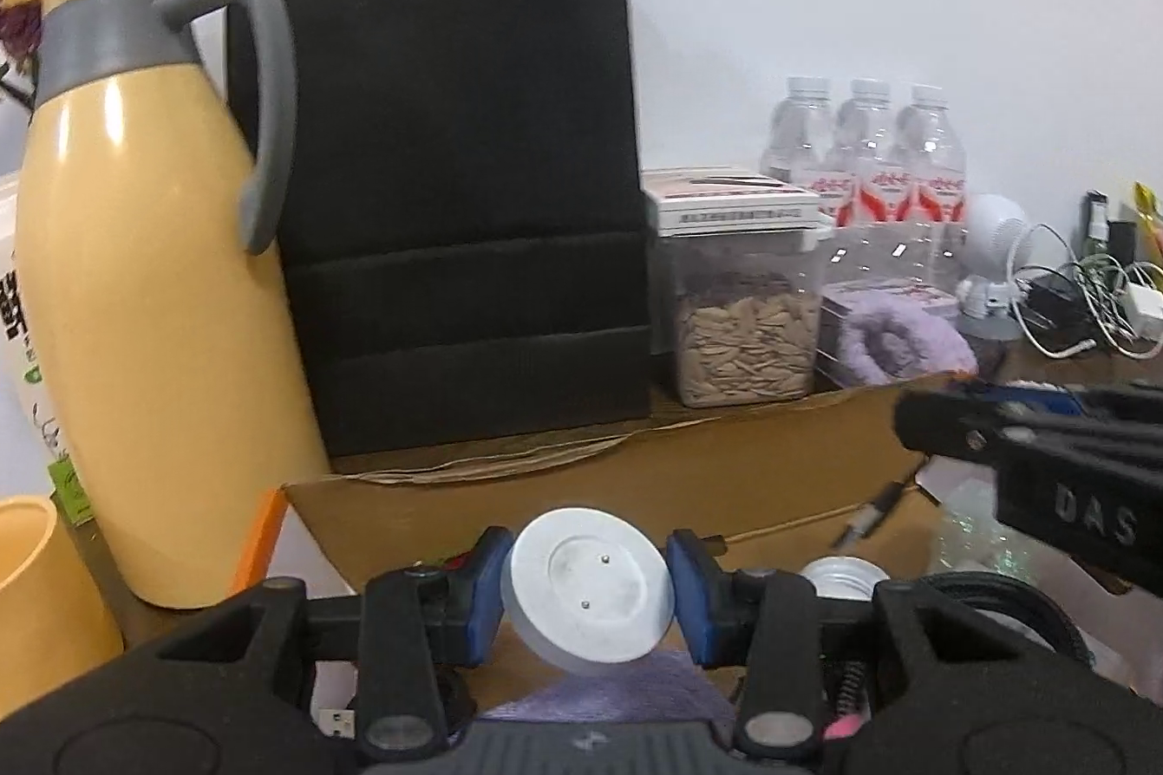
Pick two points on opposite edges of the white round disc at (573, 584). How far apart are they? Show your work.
Physical size: about 3.7 cm
Edges: (510, 553), (666, 631)
Apparent size = sqrt((666 - 510)^2 + (631 - 553)^2) = 174 px
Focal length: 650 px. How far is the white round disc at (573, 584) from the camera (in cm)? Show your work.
Distance = focal length * physical size / apparent size = 650 * 3.7 / 174 = 13.8 cm
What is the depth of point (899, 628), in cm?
7.9
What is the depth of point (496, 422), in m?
0.425
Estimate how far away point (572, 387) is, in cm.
42.2
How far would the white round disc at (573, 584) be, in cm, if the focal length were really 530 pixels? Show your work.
Distance = focal length * physical size / apparent size = 530 * 3.7 / 174 = 11.3 cm
